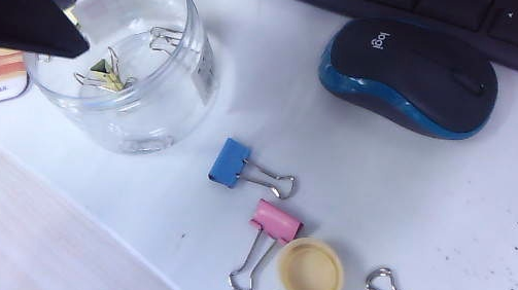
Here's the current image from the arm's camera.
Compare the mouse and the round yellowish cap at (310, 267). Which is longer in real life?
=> mouse
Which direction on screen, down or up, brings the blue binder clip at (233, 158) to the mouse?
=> up
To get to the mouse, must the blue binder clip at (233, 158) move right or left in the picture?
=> right
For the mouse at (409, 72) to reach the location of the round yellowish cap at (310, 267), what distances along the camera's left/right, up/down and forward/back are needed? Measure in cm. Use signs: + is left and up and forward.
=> (5.4, -10.2, -0.8)
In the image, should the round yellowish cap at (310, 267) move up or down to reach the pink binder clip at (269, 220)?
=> up
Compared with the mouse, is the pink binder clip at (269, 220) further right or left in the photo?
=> left
